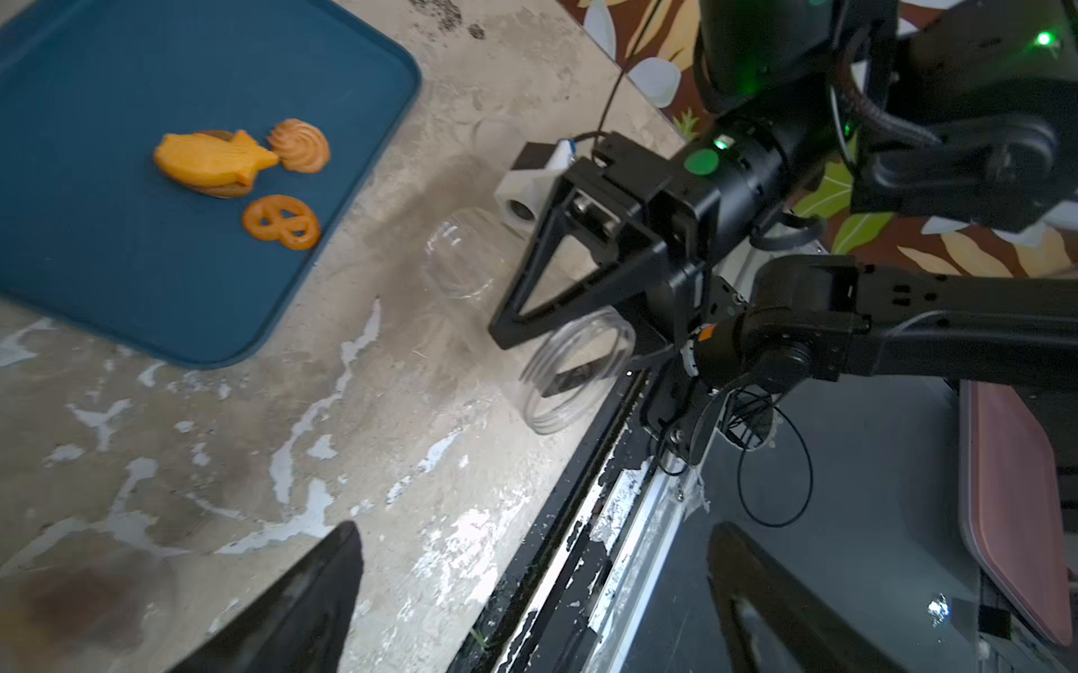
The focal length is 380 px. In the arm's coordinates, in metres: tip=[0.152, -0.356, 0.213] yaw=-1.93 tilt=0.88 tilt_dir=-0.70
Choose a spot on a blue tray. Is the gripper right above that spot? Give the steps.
Blue tray: pixel (129, 256)
Where the gripper would land: (433, 503)
Offset right in the image ≈ -0.201 m
Offset up in the image ≈ 0.141 m
Image right, in the arm's axes = (cos(yaw), sin(yaw)) = (cos(-1.93), sin(-1.93)) = (-0.352, -0.936)
Image up, in the arm's axes = (-sin(yaw), cos(yaw)) = (0.936, -0.352)
Move = offset right * image right + offset up * image up = -0.201 * (-0.352, -0.936) + 0.141 * (0.936, -0.352) = (0.203, 0.139) m
New position = tip + move = (0.152, -0.356) + (0.203, 0.139) = (0.355, -0.217) m
Length of the move = sqrt(0.203^2 + 0.139^2) = 0.246 m
Lined up (within 0.02 m)? 0.246 >= 0.02, so no
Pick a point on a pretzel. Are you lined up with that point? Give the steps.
Pretzel: pixel (267, 225)
Where the gripper would land: (433, 503)
Offset right in the image ≈ -0.134 m
Offset up in the image ≈ 0.178 m
Image right, in the arm's axes = (cos(yaw), sin(yaw)) = (cos(-1.93), sin(-1.93)) = (-0.352, -0.936)
Image up, in the arm's axes = (-sin(yaw), cos(yaw)) = (0.936, -0.352)
Move = offset right * image right + offset up * image up = -0.134 * (-0.352, -0.936) + 0.178 * (0.936, -0.352) = (0.214, 0.063) m
New position = tip + move = (0.152, -0.356) + (0.214, 0.063) = (0.366, -0.293) m
Length of the move = sqrt(0.214^2 + 0.063^2) = 0.223 m
Lined up (within 0.02 m)? 0.223 >= 0.02, so no
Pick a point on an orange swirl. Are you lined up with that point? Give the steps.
Orange swirl: pixel (297, 141)
Where the gripper would land: (433, 503)
Offset right in the image ≈ -0.125 m
Offset up in the image ≈ 0.242 m
Image right, in the arm's axes = (cos(yaw), sin(yaw)) = (cos(-1.93), sin(-1.93)) = (-0.352, -0.936)
Image up, in the arm's axes = (-sin(yaw), cos(yaw)) = (0.936, -0.352)
Move = offset right * image right + offset up * image up = -0.125 * (-0.352, -0.936) + 0.242 * (0.936, -0.352) = (0.271, 0.032) m
New position = tip + move = (0.152, -0.356) + (0.271, 0.032) = (0.423, -0.324) m
Length of the move = sqrt(0.271^2 + 0.032^2) = 0.273 m
Lined up (within 0.02 m)? 0.273 >= 0.02, so no
